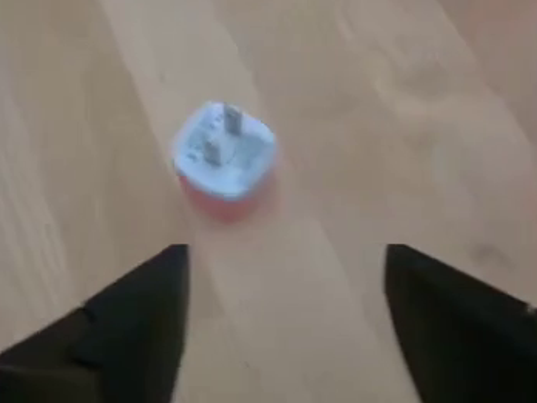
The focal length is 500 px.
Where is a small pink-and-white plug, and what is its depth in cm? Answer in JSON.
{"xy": [224, 152], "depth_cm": 16.3}
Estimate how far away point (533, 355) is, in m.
0.061
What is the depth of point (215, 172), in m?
0.160
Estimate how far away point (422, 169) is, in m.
0.197
